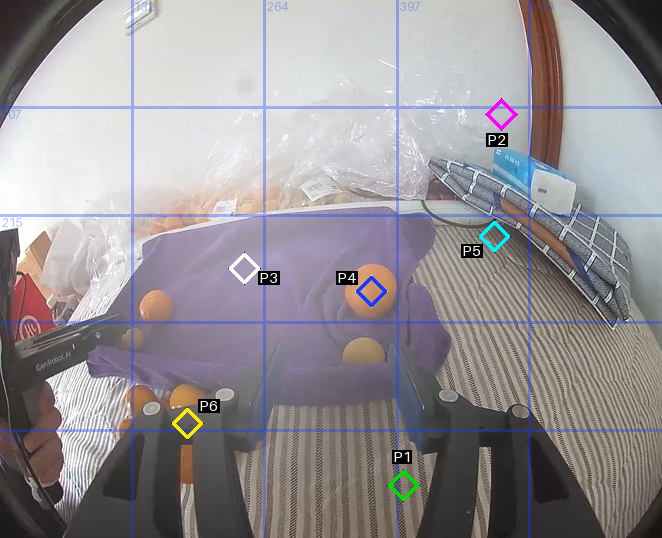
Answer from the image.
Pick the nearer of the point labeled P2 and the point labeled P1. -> The point labeled P1
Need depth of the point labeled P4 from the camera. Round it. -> 19 cm
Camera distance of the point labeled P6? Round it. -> 6 cm
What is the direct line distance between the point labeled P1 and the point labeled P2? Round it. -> 59 cm
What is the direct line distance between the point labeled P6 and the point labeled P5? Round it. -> 36 cm
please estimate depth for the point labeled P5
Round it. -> 29 cm
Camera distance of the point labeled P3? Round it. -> 28 cm
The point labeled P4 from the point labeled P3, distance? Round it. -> 16 cm
